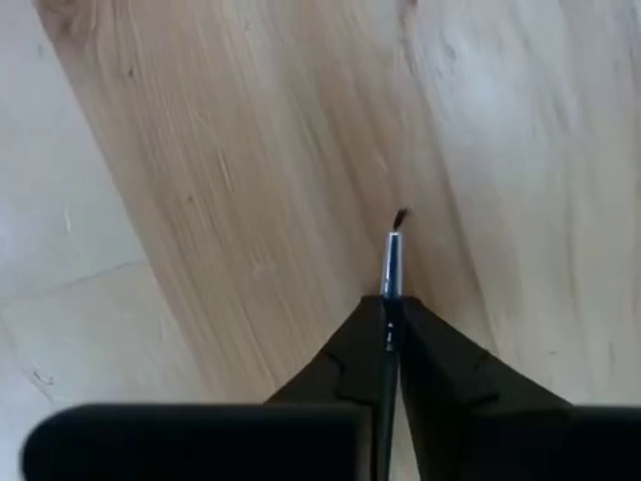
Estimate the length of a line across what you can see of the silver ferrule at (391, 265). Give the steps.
Real size ≈ 1.4 cm
Opposite edges: (391, 233), (391, 297)
Size in the image = 297 - 233 = 64 px
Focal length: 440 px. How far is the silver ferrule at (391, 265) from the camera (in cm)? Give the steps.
Depth = focal length × real size / size in the image = 440 × 1.4 / 64 = 9.6 cm
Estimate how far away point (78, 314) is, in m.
0.096
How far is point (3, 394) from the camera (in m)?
0.103
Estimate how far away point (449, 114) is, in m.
0.082
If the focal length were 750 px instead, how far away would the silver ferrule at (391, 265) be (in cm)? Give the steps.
Depth = focal length × real size / size in the image = 750 × 1.4 / 64 = 16.4 cm
